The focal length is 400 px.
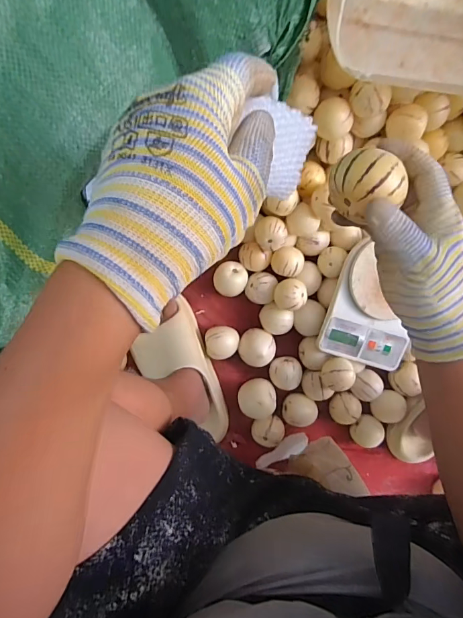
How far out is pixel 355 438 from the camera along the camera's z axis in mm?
735

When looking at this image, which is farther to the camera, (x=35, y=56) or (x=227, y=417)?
(x=227, y=417)

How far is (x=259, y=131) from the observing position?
0.201m

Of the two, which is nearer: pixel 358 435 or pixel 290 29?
pixel 290 29

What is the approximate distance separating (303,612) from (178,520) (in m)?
0.114

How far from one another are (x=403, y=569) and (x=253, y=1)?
50.1cm

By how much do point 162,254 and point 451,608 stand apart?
37.1 centimetres

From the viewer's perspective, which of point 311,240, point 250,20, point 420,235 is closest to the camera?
point 420,235

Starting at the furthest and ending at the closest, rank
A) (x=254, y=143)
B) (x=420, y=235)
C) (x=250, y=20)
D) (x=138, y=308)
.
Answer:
(x=250, y=20) > (x=420, y=235) > (x=254, y=143) > (x=138, y=308)

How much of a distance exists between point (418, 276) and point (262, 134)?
160mm

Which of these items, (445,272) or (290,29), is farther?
(290,29)

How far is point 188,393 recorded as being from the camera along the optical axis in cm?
61.5

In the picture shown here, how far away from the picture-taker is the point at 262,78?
21.4cm

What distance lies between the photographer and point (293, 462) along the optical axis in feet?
2.089

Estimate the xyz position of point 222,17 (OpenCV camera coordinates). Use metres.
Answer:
(-0.008, -0.268, 0.364)

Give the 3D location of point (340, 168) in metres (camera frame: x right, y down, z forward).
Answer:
(0.082, -0.106, 0.299)

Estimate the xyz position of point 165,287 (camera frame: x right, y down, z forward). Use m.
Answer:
(-0.028, -0.009, 0.167)

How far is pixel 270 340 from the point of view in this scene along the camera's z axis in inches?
27.37

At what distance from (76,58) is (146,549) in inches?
15.99

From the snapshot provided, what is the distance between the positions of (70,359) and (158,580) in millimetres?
244

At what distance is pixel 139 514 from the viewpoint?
0.299m

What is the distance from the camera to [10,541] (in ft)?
0.585

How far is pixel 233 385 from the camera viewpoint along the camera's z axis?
0.729 meters
